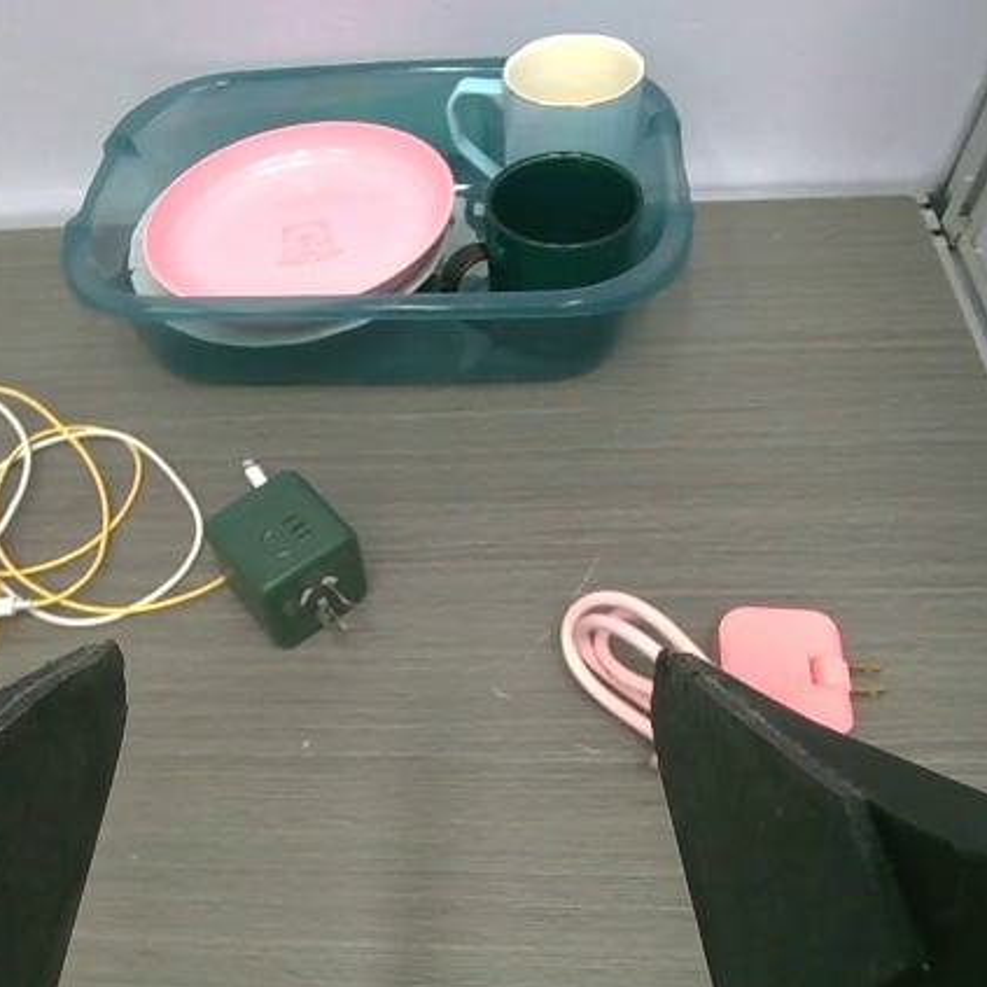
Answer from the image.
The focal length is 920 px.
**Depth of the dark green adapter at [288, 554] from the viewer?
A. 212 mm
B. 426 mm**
B

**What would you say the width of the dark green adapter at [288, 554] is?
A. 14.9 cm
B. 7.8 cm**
B

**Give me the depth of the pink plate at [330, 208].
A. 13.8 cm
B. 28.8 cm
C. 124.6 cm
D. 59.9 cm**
D

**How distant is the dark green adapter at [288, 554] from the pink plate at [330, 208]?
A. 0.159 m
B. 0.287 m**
B

